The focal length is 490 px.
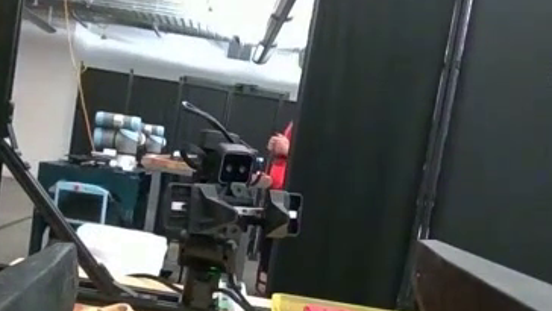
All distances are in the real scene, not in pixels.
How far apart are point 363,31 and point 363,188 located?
49.8 cm

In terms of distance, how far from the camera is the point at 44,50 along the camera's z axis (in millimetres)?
4710

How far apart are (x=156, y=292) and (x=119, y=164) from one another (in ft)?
6.614

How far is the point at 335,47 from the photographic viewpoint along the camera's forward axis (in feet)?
5.496

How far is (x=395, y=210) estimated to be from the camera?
1.488 metres

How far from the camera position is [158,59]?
4982mm

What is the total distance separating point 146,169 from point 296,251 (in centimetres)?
131.3

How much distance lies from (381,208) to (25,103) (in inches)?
167.34

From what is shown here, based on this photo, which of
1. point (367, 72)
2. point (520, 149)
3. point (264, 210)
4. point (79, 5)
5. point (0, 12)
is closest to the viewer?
point (264, 210)

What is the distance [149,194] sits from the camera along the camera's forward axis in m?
2.735

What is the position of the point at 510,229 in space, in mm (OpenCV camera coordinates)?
(610, 200, 1404)

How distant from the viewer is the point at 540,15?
4.658 ft

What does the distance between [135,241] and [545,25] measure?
171.0cm

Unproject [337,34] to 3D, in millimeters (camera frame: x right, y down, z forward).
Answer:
(191, -397, 1681)

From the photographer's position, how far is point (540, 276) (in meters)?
1.394

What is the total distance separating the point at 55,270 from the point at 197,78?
16.484 ft

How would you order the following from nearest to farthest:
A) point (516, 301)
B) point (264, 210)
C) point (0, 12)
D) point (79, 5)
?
point (516, 301) < point (264, 210) < point (0, 12) < point (79, 5)

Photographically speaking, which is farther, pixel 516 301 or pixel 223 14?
pixel 223 14

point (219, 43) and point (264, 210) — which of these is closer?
point (264, 210)

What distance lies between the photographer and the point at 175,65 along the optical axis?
4.981m

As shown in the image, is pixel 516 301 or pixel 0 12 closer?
pixel 516 301

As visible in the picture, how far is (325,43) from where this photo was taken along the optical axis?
1.706 meters

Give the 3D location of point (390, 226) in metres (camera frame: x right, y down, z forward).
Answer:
(0.324, 0.210, 1.492)
